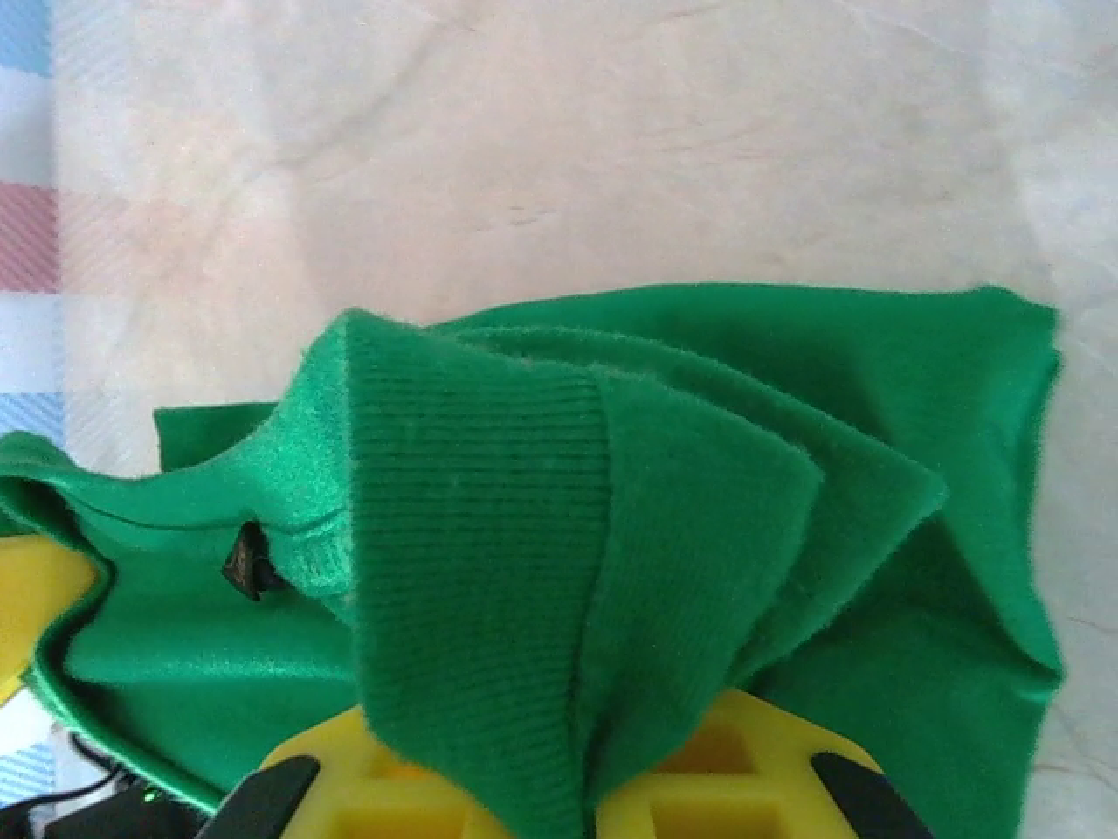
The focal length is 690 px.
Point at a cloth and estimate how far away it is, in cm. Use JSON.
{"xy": [556, 520], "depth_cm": 5.3}
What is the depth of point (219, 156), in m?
0.34
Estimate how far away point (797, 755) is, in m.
0.06
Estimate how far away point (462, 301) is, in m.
0.23
